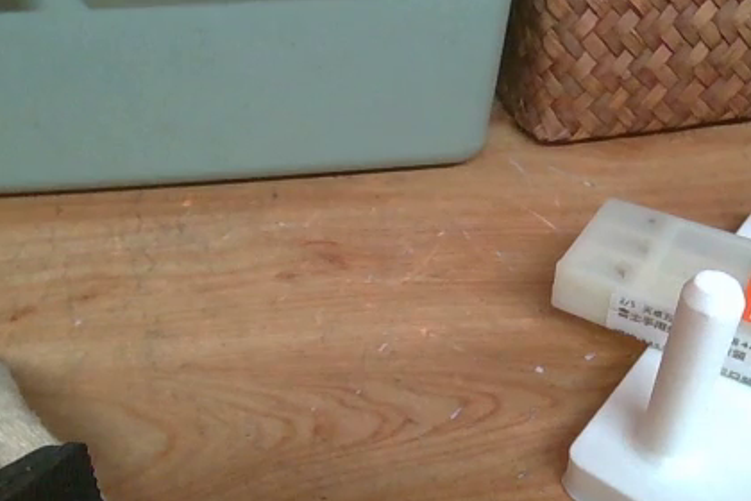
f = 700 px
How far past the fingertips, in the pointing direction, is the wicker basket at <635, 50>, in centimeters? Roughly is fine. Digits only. 25
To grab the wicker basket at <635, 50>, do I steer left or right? right
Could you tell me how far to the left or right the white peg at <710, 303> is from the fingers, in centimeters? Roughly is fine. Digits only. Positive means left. -6
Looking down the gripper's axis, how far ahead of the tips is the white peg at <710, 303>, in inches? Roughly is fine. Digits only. 2
